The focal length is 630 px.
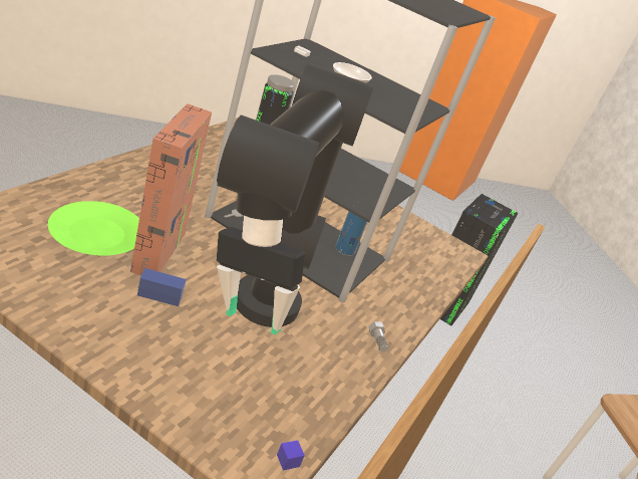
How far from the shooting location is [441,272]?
1652 mm

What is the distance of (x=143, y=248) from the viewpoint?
126.8 centimetres

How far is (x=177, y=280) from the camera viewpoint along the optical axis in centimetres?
125.5

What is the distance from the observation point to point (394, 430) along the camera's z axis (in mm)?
952

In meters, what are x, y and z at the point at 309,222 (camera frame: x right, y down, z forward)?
(-0.018, -0.032, 1.184)

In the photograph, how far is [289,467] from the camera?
102.6cm

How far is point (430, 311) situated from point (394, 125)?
494mm

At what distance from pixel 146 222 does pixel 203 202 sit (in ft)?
1.202

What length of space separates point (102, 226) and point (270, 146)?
68.2cm

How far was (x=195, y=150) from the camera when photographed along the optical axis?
1.260 m

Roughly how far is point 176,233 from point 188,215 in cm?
7.9

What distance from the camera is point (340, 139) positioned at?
1055mm

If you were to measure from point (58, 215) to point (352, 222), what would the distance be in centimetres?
65.2

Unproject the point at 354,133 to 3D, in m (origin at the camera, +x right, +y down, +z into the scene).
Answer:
(0.058, -0.173, 1.033)

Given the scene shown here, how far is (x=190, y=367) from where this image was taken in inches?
45.07

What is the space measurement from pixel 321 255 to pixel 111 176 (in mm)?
550

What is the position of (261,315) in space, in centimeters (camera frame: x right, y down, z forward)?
(-11.5, 15.2, 126.9)

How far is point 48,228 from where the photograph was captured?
1.312 meters
